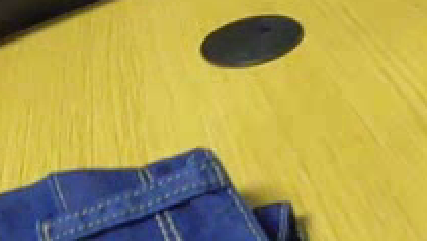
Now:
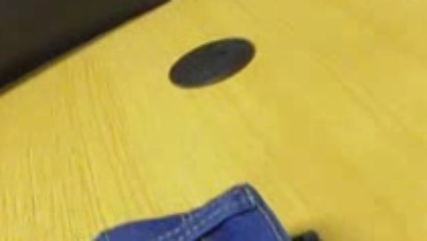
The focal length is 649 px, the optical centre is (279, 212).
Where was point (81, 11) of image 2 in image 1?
out of view
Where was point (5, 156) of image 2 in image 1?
[4, 105]
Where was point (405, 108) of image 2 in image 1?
out of view
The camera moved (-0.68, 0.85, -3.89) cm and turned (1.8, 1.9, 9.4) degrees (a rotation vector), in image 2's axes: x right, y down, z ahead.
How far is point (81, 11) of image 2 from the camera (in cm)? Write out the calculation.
Match in image 1: out of view, so can't triangulate
Depth by eye: about 44.4 cm
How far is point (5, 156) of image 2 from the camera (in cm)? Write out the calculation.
Match in image 1: (4, 105)
Lens distortion: too large to triangulate
Depth by eye: about 39.7 cm
